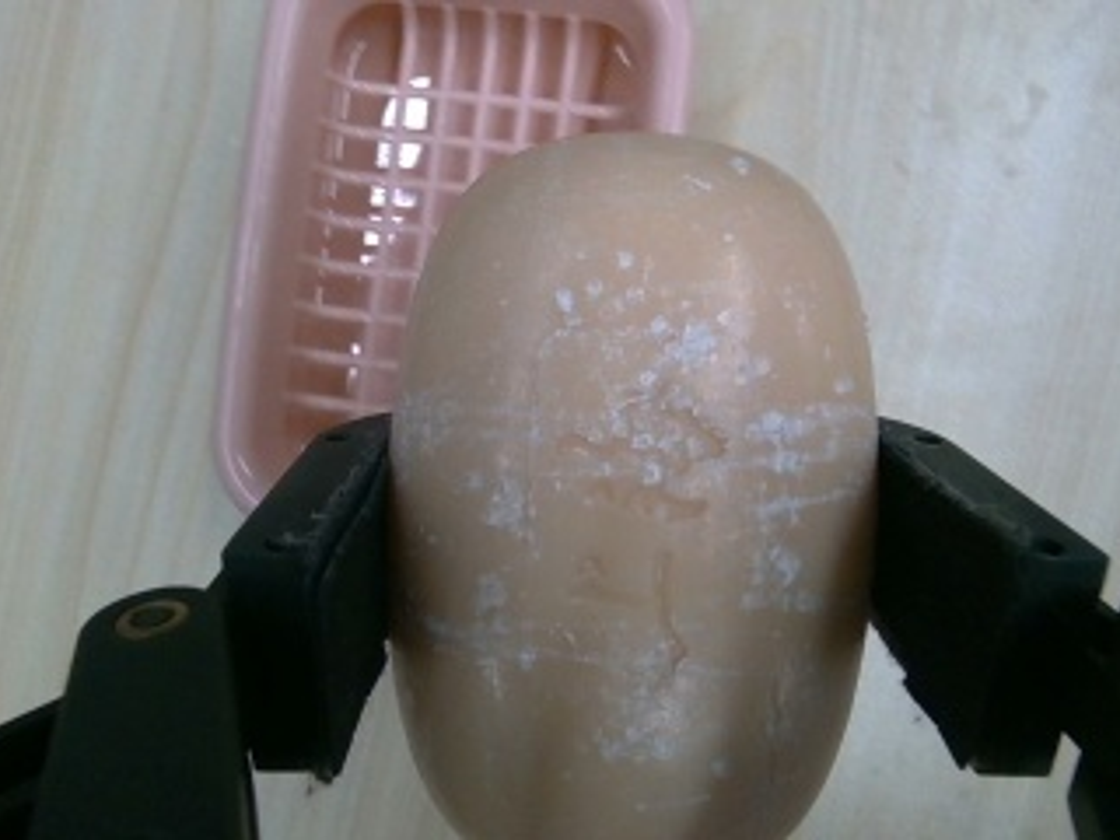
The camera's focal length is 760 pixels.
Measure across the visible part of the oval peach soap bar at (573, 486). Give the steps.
Real size ≈ 5.2 cm
Edges: (393, 486), (873, 486)
Size in pixels = 873 - 393 = 480 px
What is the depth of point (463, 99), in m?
0.162
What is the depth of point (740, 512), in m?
0.075
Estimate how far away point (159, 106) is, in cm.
18.2
